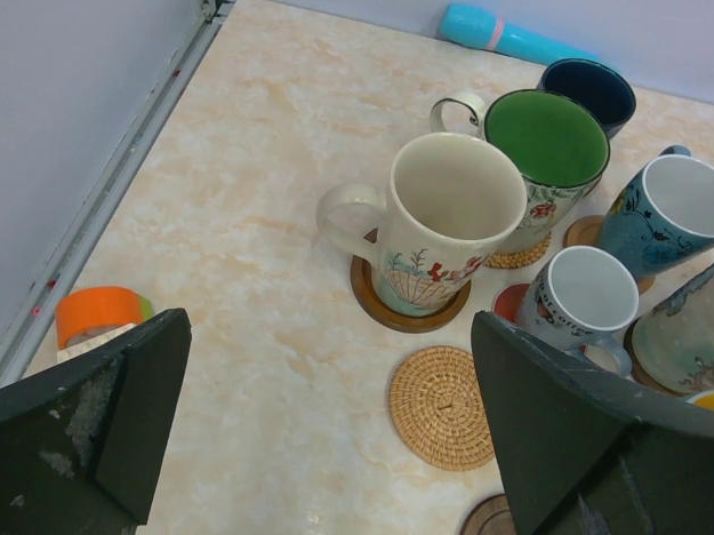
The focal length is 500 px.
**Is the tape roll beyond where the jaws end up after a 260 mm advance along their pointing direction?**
No.

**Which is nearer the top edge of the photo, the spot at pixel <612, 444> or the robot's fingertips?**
The robot's fingertips.

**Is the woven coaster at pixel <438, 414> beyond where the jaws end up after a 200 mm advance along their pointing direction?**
No.

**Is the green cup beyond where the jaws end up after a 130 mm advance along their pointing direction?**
Yes.

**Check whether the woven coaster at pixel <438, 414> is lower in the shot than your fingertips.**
Yes.

